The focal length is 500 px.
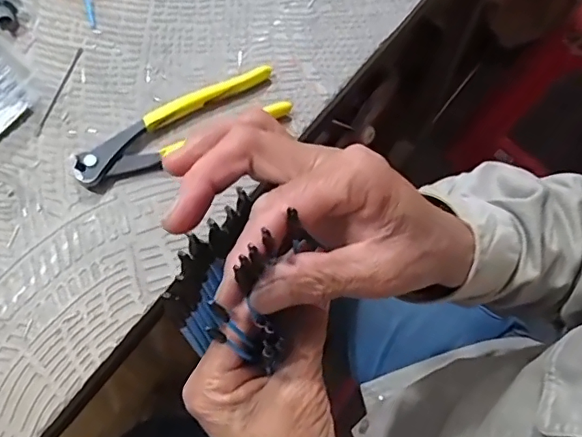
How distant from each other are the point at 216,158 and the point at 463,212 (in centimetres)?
13.4

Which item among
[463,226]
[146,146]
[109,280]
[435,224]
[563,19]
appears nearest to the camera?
[435,224]

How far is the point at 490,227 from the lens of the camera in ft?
0.86

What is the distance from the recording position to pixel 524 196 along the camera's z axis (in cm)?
30.1

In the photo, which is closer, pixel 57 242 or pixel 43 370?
pixel 43 370

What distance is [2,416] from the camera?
1.065 feet

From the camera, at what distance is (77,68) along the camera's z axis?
0.42 m

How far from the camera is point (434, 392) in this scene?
44.6cm

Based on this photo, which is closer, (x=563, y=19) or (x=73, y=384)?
(x=73, y=384)

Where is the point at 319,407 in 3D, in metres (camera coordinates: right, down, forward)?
(0.012, 0.081, 0.209)

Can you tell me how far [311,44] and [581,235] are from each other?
255 millimetres

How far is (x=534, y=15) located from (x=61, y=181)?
0.98 metres

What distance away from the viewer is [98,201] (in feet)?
1.25

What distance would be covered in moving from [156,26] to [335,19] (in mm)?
151

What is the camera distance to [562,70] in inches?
46.30

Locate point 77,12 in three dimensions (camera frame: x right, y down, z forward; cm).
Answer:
(-18.0, -17.2, 44.4)

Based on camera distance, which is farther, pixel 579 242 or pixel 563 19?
pixel 563 19

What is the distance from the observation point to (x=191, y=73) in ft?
1.39

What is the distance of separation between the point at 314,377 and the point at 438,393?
0.27m

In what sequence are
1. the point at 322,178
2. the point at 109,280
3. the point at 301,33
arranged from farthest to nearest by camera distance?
the point at 301,33 → the point at 109,280 → the point at 322,178

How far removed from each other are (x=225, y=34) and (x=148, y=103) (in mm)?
88

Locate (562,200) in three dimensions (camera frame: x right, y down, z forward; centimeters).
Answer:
(17.7, -1.1, 32.8)

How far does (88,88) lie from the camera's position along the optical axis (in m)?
0.42
